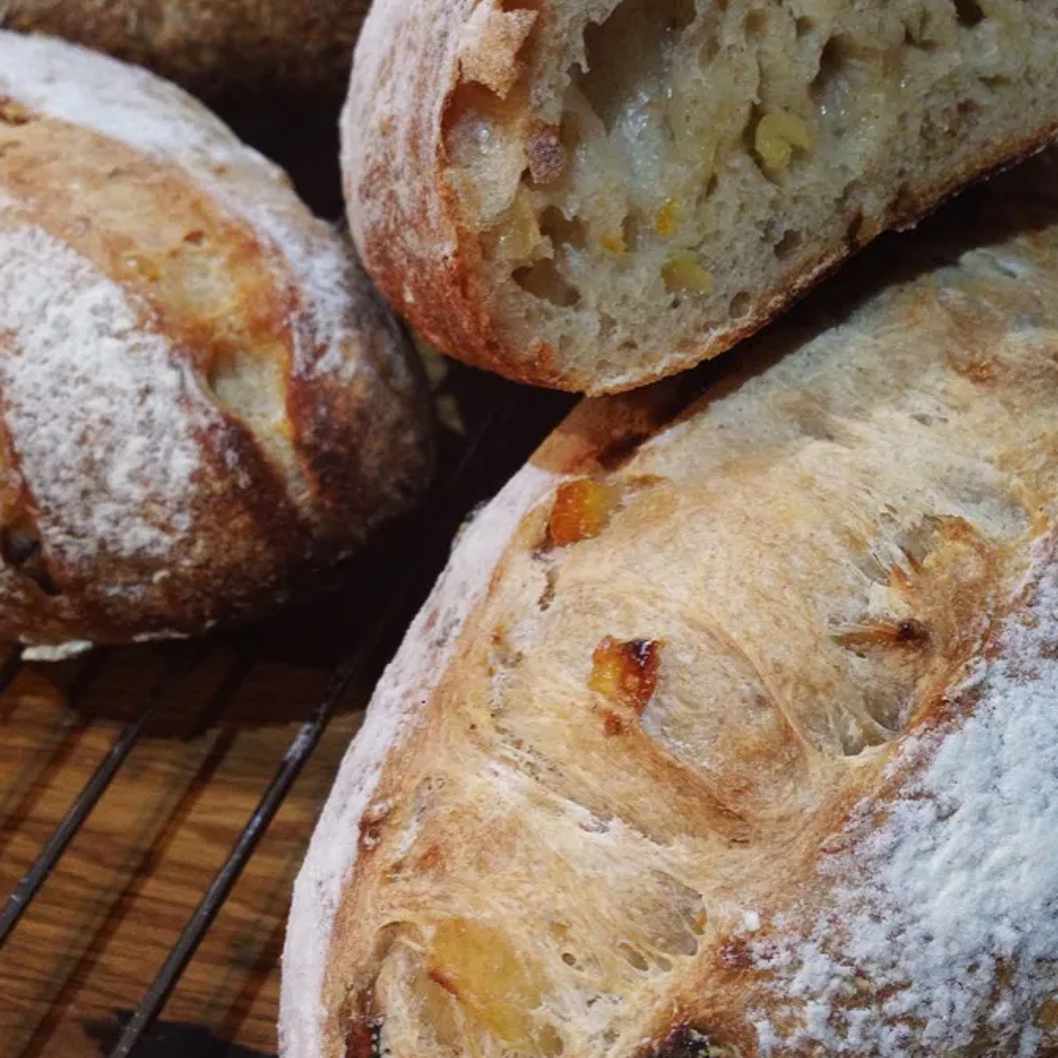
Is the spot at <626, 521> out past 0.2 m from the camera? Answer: yes
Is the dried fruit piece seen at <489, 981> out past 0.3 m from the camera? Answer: no
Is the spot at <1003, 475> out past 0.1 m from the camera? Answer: yes
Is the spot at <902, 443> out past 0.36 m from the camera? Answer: no
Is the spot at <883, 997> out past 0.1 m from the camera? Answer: yes
